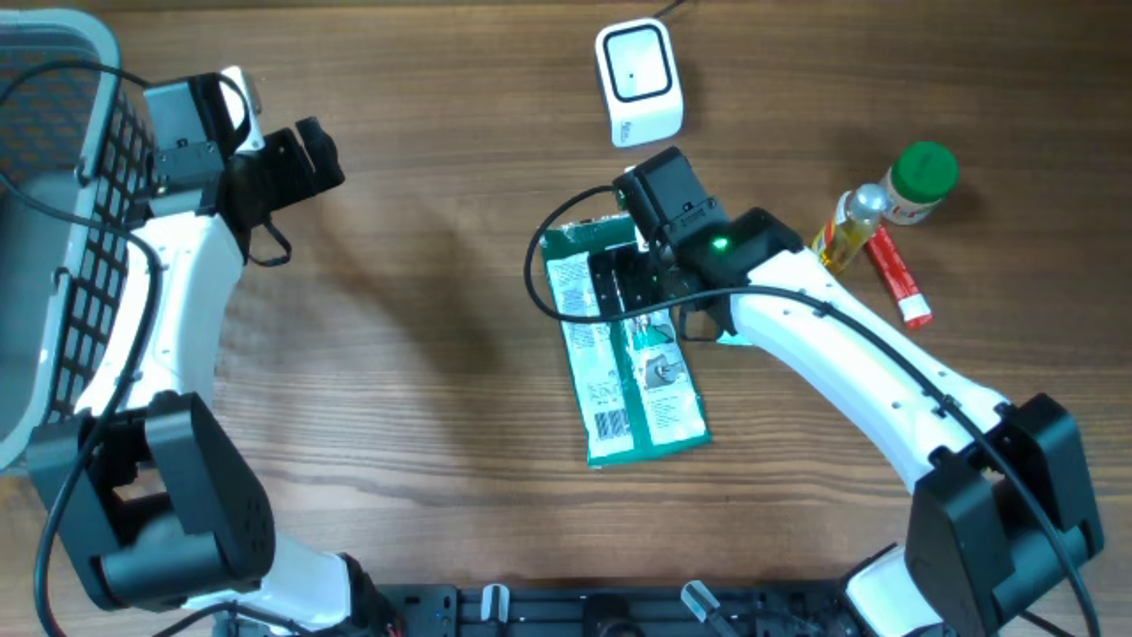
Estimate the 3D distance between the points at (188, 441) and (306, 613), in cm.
24.8
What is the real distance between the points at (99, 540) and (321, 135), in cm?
44.2
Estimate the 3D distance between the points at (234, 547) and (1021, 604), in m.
0.437
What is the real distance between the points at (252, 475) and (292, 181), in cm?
35.3
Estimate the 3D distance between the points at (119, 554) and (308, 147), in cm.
43.1
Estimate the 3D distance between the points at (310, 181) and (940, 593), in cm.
61.2
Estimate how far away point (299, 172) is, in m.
0.753
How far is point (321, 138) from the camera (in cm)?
76.9
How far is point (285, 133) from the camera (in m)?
0.740
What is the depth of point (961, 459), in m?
0.423
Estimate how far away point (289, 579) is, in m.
0.579
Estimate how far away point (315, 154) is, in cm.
76.8
